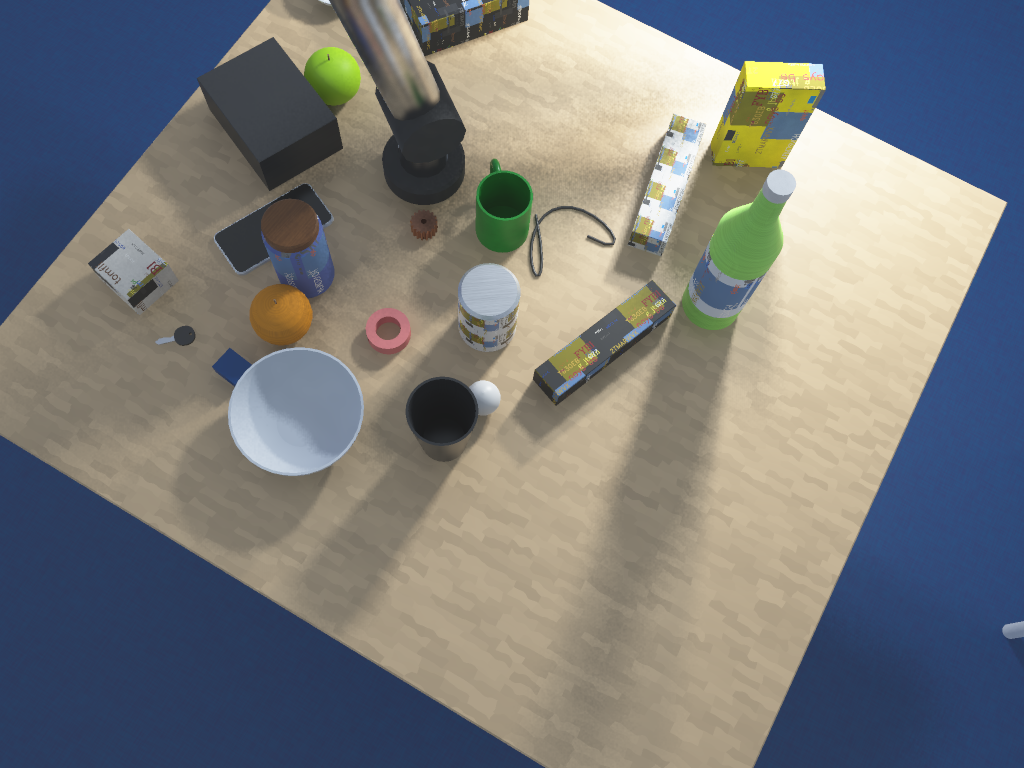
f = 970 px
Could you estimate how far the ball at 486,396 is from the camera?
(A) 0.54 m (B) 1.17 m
(B)
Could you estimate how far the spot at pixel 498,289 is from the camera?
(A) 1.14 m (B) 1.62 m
(A)
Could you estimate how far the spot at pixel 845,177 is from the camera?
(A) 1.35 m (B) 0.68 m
(A)
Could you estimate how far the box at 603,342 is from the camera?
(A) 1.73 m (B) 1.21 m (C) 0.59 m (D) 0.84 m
(B)
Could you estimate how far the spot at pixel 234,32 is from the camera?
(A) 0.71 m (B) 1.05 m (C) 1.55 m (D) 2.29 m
(D)
